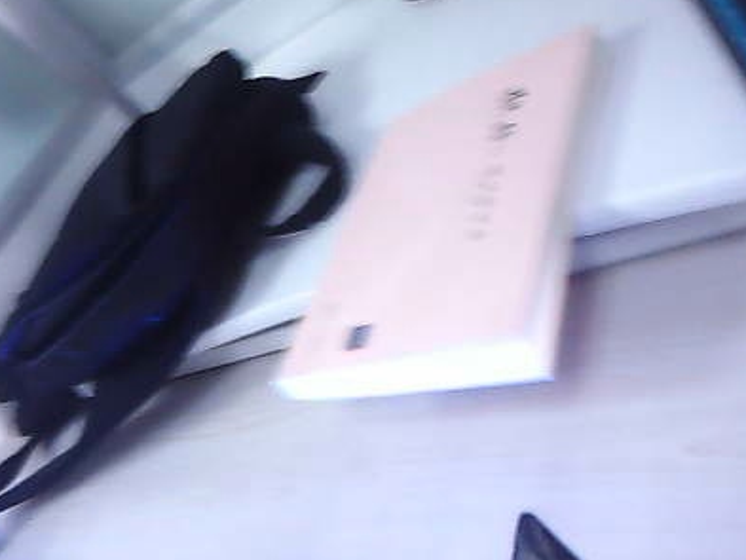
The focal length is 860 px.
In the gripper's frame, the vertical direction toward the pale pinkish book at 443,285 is down.
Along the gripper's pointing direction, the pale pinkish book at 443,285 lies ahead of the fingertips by 27.3 centimeters.
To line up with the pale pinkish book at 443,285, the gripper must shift right.
